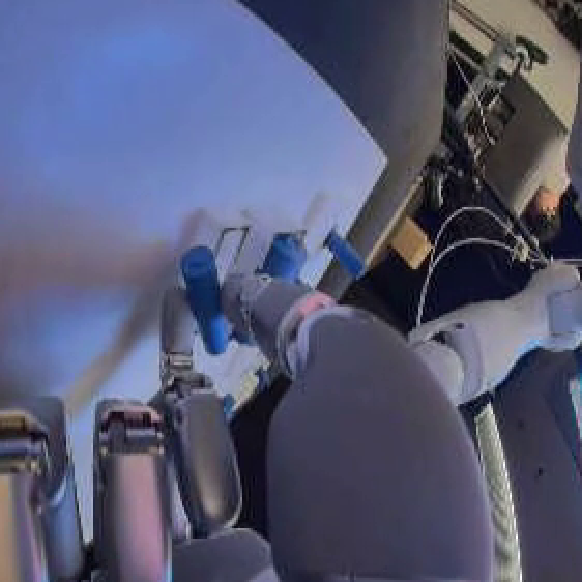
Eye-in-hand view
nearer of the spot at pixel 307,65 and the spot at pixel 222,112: The spot at pixel 222,112
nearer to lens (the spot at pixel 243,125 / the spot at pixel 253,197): The spot at pixel 243,125
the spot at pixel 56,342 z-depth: 78 millimeters
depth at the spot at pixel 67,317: 79 millimeters
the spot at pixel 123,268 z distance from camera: 94 millimeters
